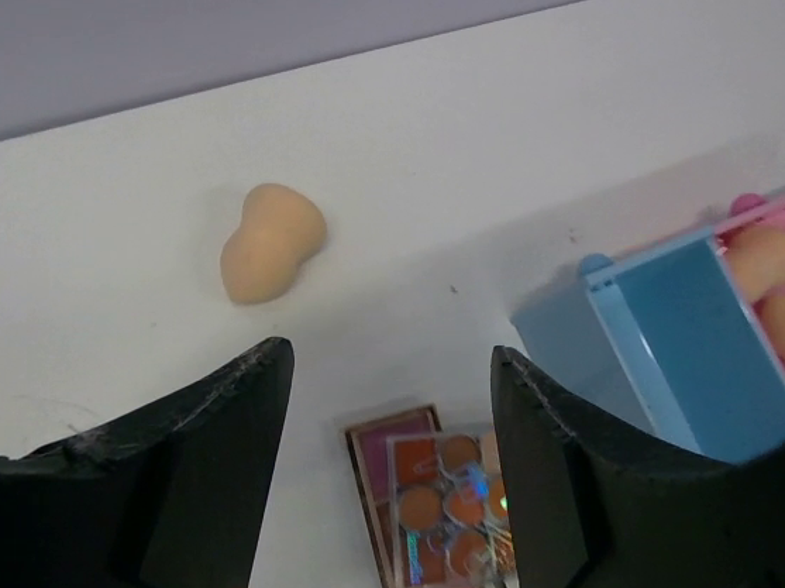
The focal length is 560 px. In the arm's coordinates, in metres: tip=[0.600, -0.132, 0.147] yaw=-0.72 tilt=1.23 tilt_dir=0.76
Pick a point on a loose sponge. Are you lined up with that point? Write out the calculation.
Loose sponge: pixel (272, 241)
Where the gripper would land if it went straight down: (332, 412)
Gap right in the image ~ -0.034 m
Gap up in the image ~ 0.065 m
Image right, in the arm's axes = (cos(yaw), sin(yaw)) = (cos(-0.72), sin(-0.72)) = (0.752, -0.659)
Image up, in the arm's axes = (-sin(yaw), cos(yaw)) = (0.659, 0.752)
Move = gap right * image right + gap up * image up = -0.034 * (0.752, -0.659) + 0.065 * (0.659, 0.752) = (0.017, 0.071) m
Goal = tip + move = (0.600, -0.132) + (0.017, 0.071) = (0.617, -0.061) m
Distance to move = sqrt(0.017**2 + 0.071**2) = 0.073 m
Lined up (within 0.02 m)? 0.073 >= 0.02, so no
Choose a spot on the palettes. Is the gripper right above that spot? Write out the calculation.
Palettes: pixel (439, 516)
Where the gripper would land if it went straight down: (332, 412)
Gap right in the image ~ 0.047 m
Gap up in the image ~ -0.045 m
Image right, in the arm's axes = (cos(yaw), sin(yaw)) = (cos(-0.72), sin(-0.72)) = (0.752, -0.659)
Image up, in the arm's axes = (-sin(yaw), cos(yaw)) = (0.659, 0.752)
Move = gap right * image right + gap up * image up = 0.047 * (0.752, -0.659) + (-0.045) * (0.659, 0.752) = (0.006, -0.065) m
Goal = tip + move = (0.600, -0.132) + (0.006, -0.065) = (0.606, -0.197) m
Distance to move = sqrt(0.006**2 + (-0.065)**2) = 0.065 m
Lined up (within 0.02 m)? 0.065 >= 0.02, so no
